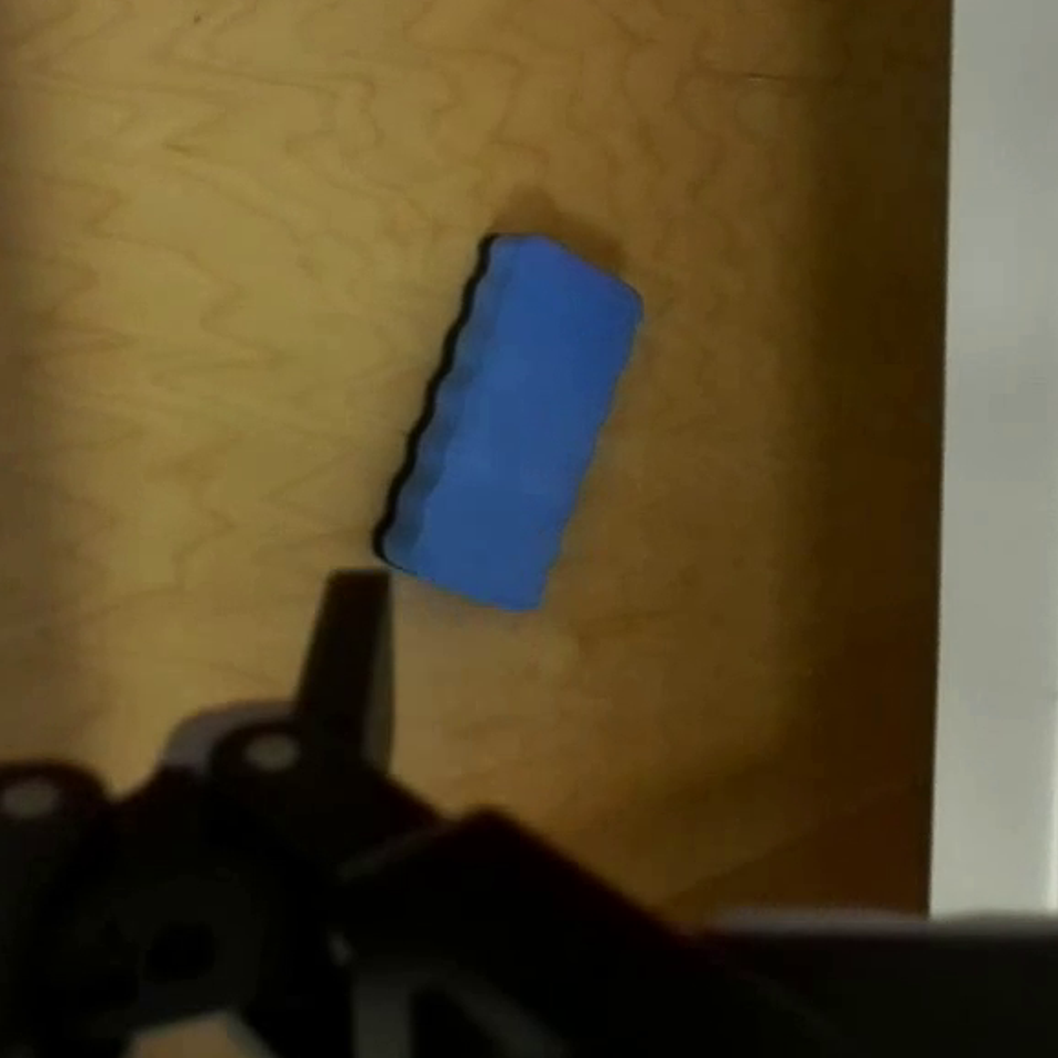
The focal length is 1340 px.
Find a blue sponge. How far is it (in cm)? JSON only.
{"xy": [485, 491], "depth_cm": 39.6}
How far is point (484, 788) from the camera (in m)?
0.444
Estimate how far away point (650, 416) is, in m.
0.462
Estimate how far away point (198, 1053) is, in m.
0.415
